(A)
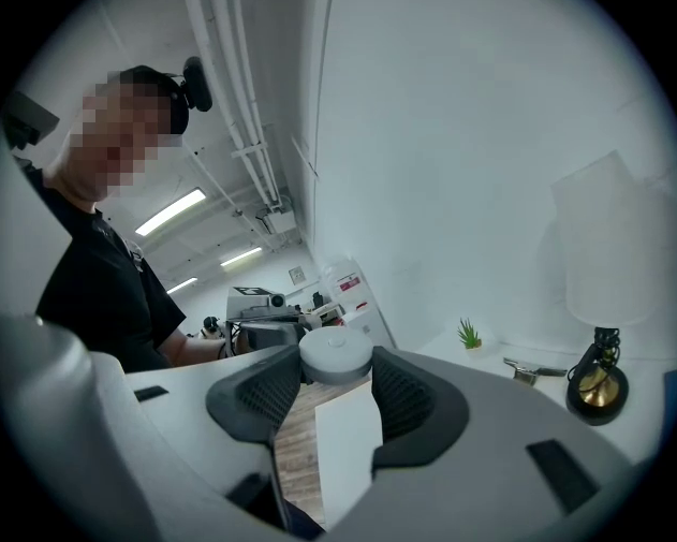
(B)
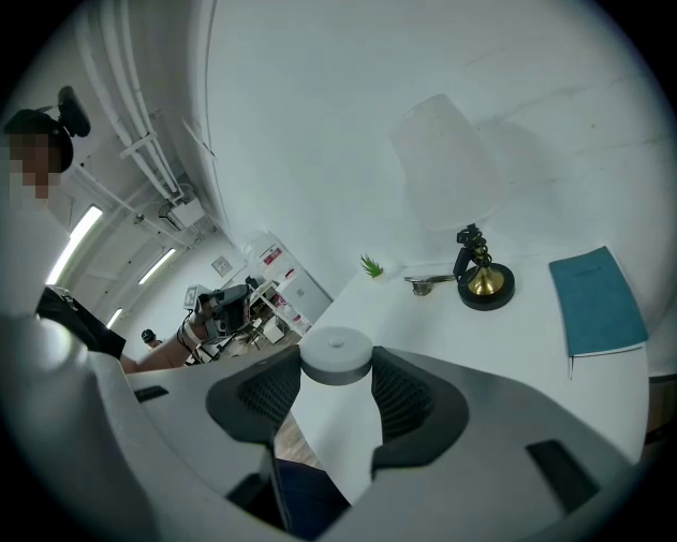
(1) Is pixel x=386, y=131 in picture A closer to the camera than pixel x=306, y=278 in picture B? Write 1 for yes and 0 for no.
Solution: 1
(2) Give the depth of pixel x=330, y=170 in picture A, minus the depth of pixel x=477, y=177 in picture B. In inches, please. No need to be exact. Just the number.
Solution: 38
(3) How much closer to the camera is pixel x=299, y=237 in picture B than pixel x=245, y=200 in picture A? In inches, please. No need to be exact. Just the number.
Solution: 72
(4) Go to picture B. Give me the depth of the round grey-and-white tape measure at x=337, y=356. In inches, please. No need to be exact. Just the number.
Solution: 4
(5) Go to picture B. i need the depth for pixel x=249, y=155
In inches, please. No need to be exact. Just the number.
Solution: 29
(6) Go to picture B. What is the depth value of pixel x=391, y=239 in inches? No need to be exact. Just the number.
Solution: 21
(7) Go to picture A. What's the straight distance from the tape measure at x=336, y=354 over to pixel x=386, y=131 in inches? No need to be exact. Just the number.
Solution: 27
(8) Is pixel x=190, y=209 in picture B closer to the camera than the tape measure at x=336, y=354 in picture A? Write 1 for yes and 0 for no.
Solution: 0
